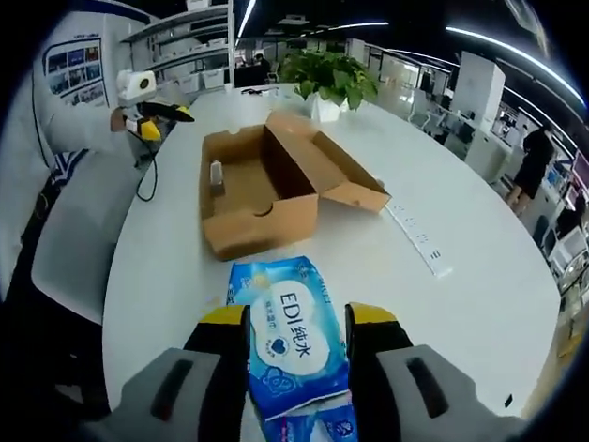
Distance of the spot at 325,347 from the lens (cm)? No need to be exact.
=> That's 17 cm.
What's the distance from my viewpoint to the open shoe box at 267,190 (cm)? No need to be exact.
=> Maybe 40 cm.
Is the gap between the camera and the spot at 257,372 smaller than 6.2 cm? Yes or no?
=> no
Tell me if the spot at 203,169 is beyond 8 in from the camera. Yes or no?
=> yes
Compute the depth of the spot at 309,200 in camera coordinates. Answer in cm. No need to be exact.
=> I'd estimate 26 cm.
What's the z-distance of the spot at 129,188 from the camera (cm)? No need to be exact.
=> Depth: 39 cm.
